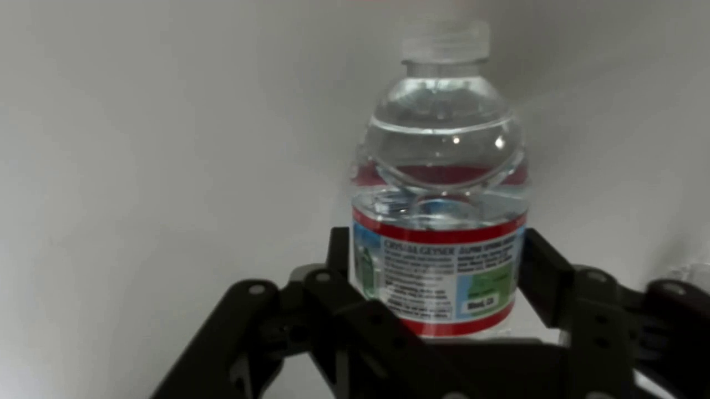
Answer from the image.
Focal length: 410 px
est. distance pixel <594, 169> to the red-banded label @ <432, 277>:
10.0 cm.
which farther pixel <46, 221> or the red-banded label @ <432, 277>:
Pixel <46, 221>.
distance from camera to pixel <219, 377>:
8.3 cm.
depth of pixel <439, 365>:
7.7 cm.
